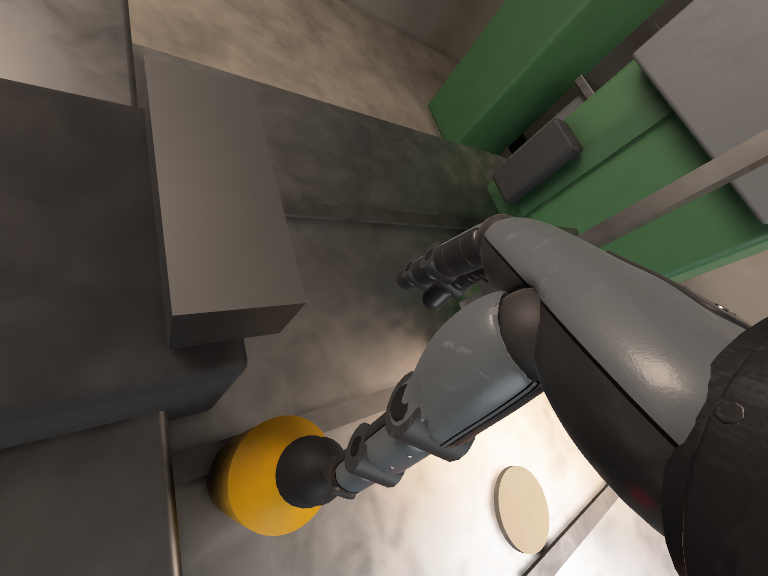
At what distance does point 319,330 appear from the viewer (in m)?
0.40

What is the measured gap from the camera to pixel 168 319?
0.16 m

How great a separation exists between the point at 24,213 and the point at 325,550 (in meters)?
0.34

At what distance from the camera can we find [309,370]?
1.234 feet

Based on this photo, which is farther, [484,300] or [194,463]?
[194,463]

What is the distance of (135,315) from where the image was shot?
0.569 ft

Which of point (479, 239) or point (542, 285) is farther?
point (479, 239)

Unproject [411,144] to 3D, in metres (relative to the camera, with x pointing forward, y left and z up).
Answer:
(0.713, -0.060, 0.313)

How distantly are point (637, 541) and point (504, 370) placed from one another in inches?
28.88

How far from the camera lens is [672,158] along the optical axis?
0.54 meters

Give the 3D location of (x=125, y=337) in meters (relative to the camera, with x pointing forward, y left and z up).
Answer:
(0.167, 0.132, -0.025)

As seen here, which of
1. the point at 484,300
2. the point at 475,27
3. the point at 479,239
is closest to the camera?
the point at 484,300

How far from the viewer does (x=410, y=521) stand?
36.3 centimetres

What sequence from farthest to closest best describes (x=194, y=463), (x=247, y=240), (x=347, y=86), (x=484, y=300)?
(x=347, y=86) → (x=194, y=463) → (x=247, y=240) → (x=484, y=300)

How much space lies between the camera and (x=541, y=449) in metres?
0.52

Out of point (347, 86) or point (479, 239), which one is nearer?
point (479, 239)

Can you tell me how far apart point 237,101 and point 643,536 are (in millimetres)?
846

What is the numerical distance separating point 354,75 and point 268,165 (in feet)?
9.08

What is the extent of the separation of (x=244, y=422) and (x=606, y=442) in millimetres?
333

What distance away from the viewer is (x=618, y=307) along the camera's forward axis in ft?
0.20

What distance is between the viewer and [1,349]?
0.14 meters

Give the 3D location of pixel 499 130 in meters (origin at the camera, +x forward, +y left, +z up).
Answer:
(2.689, -0.951, 1.297)

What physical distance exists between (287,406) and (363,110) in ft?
8.02
